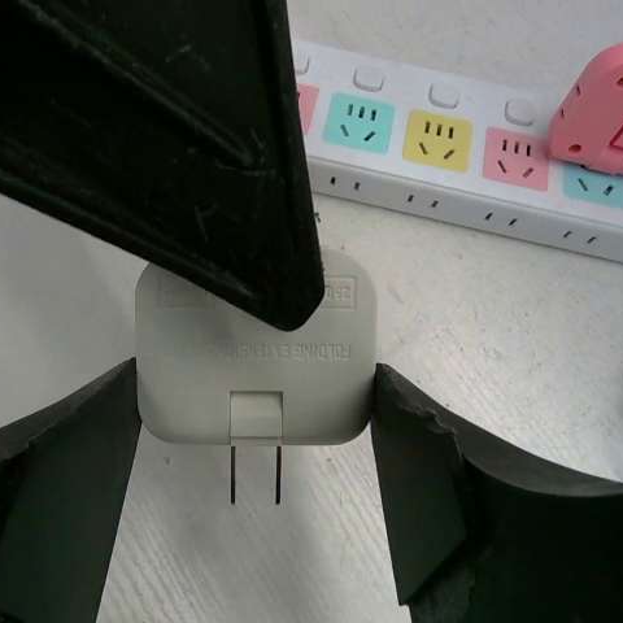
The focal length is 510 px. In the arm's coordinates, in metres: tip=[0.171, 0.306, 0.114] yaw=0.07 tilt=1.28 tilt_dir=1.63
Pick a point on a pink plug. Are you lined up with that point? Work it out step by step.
Pink plug: pixel (622, 122)
Going straight down, the gripper lands at: (256, 375)
Gap right in the image ≈ 0.167 m
Gap up in the image ≈ 0.134 m
Image right, in the arm's axes = (cos(yaw), sin(yaw)) = (cos(0.07), sin(0.07)) = (0.998, 0.070)
Image up, in the arm's axes = (-sin(yaw), cos(yaw)) = (-0.070, 0.998)
Move = gap right × image right + gap up × image up = 0.167 × (0.998, 0.070) + 0.134 × (-0.070, 0.998) = (0.157, 0.145) m
Target = tip + move = (0.171, 0.306) + (0.157, 0.145) = (0.328, 0.451) m
Length of the move = √(0.157² + 0.145²) = 0.214 m
Lined up (within 0.02 m)? 0.214 ≥ 0.02, so no
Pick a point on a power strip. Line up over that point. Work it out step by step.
Power strip: pixel (417, 142)
Going straight down, the gripper lands at: (256, 375)
Gap right in the image ≈ 0.079 m
Gap up in the image ≈ 0.145 m
Image right, in the arm's axes = (cos(yaw), sin(yaw)) = (cos(0.07), sin(0.07)) = (0.998, 0.070)
Image up, in the arm's axes = (-sin(yaw), cos(yaw)) = (-0.070, 0.998)
Move = gap right × image right + gap up × image up = 0.079 × (0.998, 0.070) + 0.145 × (-0.070, 0.998) = (0.069, 0.150) m
Target = tip + move = (0.171, 0.306) + (0.069, 0.150) = (0.240, 0.456) m
Length of the move = √(0.069² + 0.150²) = 0.165 m
Lined up to begin with (within 0.02 m)? 0.165 ≥ 0.02, so no
